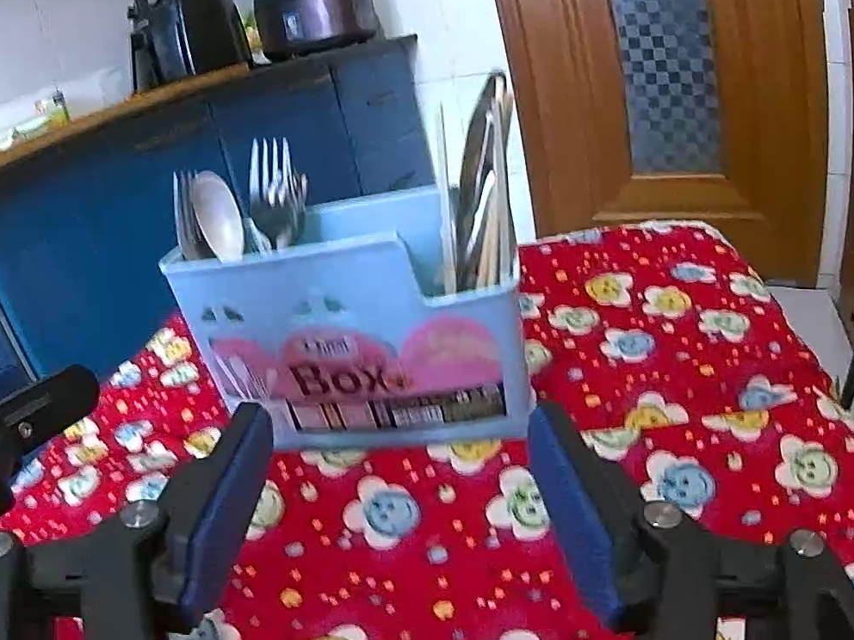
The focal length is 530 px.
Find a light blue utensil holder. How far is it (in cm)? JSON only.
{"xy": [336, 330], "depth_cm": 25.4}
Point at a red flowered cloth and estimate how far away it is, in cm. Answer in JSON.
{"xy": [403, 636], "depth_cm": 18.8}
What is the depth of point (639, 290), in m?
0.390
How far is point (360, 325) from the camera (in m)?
0.257
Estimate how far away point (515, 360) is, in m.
0.264
